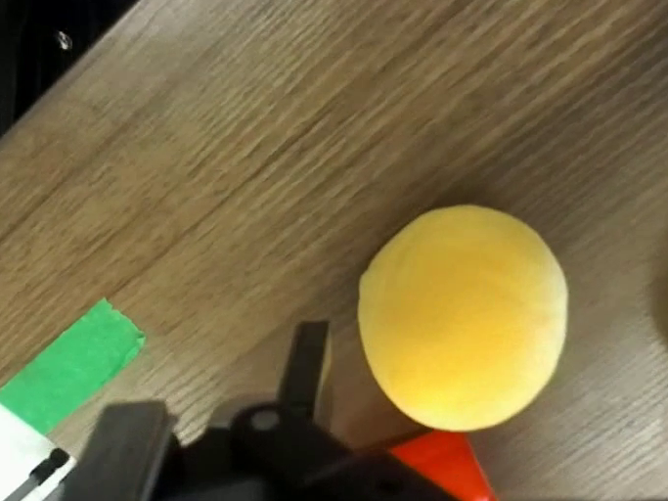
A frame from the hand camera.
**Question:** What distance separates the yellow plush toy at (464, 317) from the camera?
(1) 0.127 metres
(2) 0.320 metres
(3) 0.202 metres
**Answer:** 3

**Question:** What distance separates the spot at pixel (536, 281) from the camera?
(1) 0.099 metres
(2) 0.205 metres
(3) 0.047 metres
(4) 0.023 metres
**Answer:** 2

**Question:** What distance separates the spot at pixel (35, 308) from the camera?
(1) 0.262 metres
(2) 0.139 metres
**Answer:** 1

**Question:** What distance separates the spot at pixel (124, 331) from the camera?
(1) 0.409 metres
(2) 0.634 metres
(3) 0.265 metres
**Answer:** 3

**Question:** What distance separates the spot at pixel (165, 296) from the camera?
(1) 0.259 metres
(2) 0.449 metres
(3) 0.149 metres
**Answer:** 1

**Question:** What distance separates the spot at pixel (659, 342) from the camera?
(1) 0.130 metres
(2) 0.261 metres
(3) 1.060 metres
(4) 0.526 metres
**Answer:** 2

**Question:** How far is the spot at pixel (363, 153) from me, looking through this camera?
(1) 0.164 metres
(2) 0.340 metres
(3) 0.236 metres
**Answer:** 3

